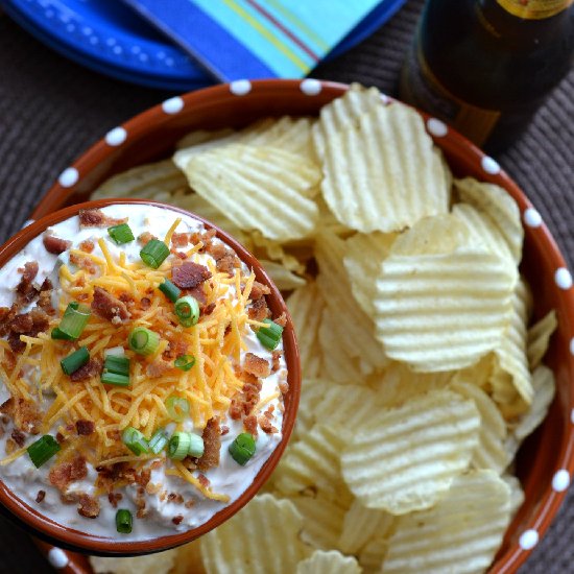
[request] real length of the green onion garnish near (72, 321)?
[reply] 0.014 m
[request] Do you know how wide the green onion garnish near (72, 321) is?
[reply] 0.008 m
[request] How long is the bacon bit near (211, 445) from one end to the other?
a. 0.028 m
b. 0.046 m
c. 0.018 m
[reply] c
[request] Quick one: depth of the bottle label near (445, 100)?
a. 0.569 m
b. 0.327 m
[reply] a
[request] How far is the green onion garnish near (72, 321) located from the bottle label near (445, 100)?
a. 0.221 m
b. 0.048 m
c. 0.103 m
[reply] a
